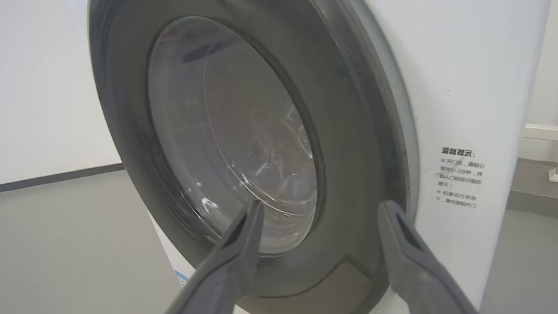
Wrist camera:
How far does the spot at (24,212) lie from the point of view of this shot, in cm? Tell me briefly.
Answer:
Roughly 129.3 cm.
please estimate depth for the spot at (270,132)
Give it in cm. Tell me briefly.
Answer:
Roughly 33.5 cm from the viewpoint.
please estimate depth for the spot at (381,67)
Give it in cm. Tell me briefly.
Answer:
17.3 cm or so.
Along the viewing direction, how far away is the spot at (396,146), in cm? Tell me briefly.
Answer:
Looks like 18.0 cm.
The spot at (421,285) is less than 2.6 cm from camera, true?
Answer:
no
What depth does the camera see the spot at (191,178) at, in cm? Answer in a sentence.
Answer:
I'd say 45.2 cm.
